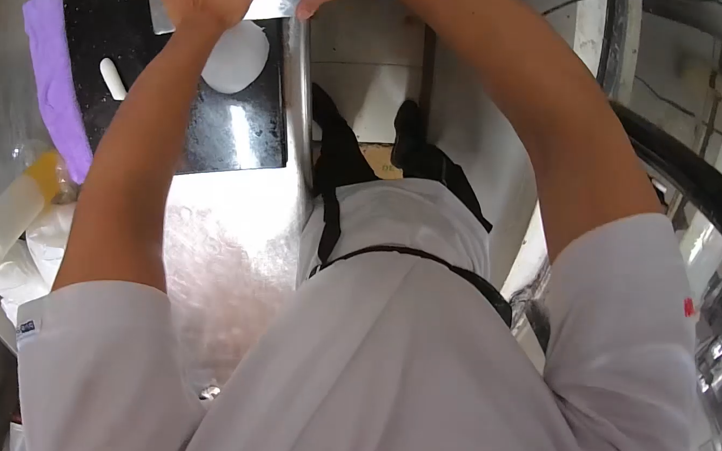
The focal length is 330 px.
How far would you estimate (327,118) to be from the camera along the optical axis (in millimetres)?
1207

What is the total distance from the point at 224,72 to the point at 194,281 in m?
0.413

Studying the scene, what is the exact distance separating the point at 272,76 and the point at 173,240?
1.135 feet

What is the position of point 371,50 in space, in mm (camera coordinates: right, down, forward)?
(59, -684, 1175)

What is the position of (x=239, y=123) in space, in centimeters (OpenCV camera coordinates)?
(-16.0, -13.9, 41.0)

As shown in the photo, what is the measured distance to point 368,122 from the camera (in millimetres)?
1302

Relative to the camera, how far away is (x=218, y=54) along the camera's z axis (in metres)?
0.344

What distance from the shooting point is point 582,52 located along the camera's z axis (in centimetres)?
43.3

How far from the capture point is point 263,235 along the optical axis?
3.365 feet

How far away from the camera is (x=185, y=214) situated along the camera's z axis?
19.98 inches

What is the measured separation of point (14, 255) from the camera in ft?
1.332

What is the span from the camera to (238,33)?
33.5 cm

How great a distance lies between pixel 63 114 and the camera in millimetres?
328

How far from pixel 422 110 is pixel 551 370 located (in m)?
1.234

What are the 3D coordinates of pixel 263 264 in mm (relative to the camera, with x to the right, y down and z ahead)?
(-181, 73, 599)
